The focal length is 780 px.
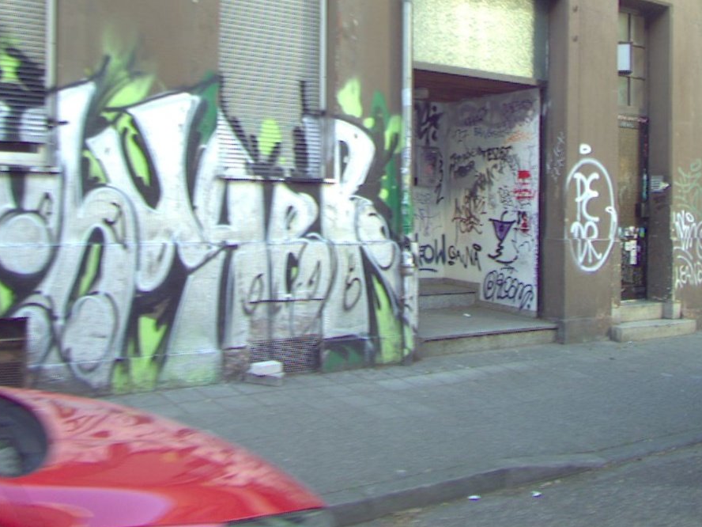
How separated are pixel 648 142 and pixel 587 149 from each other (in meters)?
1.48

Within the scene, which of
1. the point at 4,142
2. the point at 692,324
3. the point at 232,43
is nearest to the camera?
the point at 4,142

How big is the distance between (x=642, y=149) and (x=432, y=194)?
102 inches

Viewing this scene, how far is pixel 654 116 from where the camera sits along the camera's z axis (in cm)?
989

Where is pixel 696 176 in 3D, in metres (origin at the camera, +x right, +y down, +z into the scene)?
(4.29, -1.08, 10.21)

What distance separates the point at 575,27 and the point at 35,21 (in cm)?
590

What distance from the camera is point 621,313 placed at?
9.55m

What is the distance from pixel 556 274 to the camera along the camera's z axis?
8.81 metres

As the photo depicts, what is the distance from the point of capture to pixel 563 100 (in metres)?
8.69

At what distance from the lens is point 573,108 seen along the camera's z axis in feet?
28.7

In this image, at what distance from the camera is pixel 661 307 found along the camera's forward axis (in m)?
10.0

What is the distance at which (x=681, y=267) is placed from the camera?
1012 cm

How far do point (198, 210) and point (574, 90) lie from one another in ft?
15.6

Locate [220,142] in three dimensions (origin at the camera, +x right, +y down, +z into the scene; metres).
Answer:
(-1.11, -0.97, 6.42)

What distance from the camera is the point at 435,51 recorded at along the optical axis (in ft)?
25.9

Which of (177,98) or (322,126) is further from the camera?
(322,126)

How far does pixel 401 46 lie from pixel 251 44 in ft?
4.77

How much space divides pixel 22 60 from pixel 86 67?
47 centimetres

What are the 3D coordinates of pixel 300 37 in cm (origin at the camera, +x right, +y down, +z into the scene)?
(-46, -194, 684)

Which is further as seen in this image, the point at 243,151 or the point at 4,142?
the point at 243,151

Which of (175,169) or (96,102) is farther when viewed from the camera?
(175,169)

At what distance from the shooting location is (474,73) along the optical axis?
27.3 ft

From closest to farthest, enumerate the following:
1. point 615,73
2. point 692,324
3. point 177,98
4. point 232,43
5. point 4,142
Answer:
1. point 4,142
2. point 177,98
3. point 232,43
4. point 692,324
5. point 615,73
